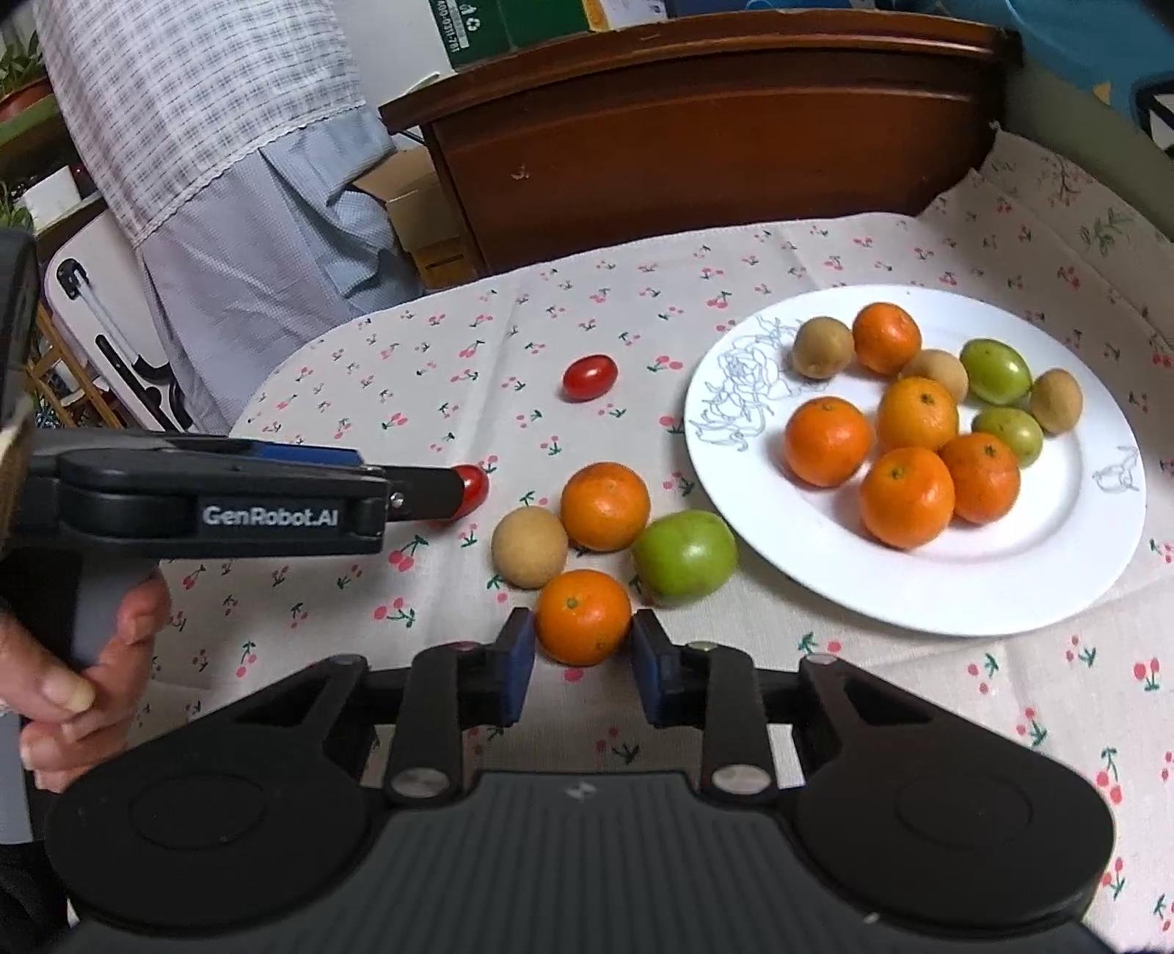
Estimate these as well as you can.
| Distance (the cloth at 454,376, the white plate at 1025,571) | 11.8 in |
| width across the green fruit at 687,555 | 1.3 in |
| the white plate at 1025,571 camera distance | 5.2 in |
| more distant of the green fruit at 687,555 / the cloth at 454,376 | the cloth |
| the small orange at 585,610 camera distance | 5.5 in |
